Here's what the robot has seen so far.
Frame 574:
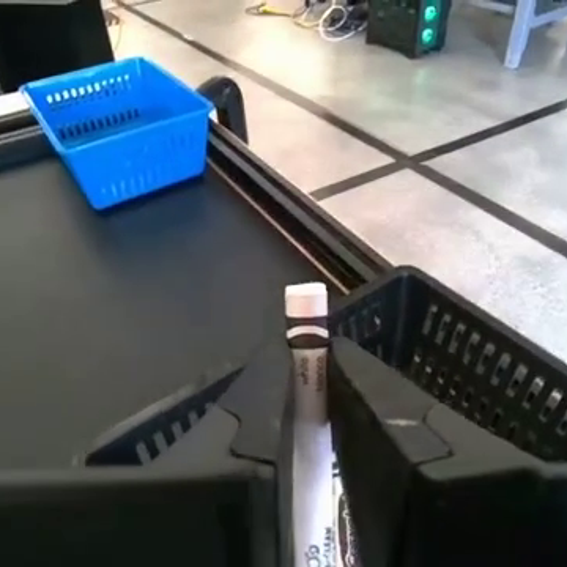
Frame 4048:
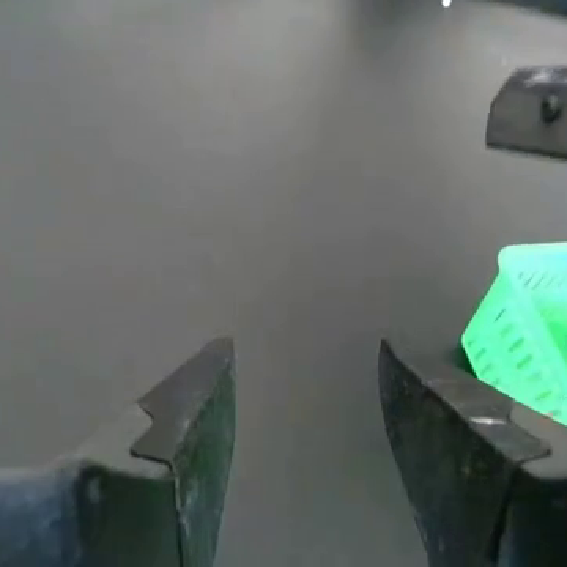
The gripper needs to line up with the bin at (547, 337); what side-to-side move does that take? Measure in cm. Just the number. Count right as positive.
9.2
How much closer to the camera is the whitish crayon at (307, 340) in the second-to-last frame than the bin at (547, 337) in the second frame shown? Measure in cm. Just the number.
8.3
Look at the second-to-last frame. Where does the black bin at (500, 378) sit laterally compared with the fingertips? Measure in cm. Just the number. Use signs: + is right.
8.1
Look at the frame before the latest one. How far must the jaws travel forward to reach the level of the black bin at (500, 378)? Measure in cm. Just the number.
7.7
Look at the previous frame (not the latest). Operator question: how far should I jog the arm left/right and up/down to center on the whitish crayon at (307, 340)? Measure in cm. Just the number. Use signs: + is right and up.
[-0.1, 0.9]
